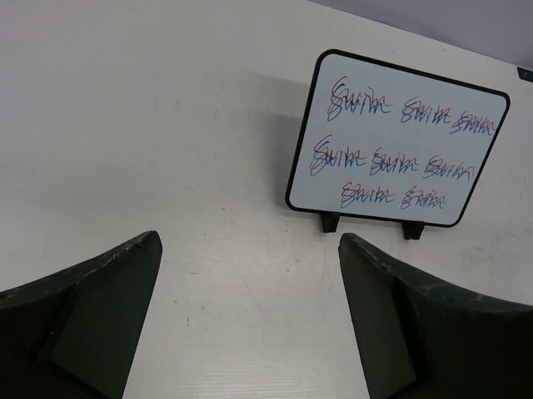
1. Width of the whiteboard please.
My estimate is 20.6 cm.
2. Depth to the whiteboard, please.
The whiteboard sits about 44.5 cm away.
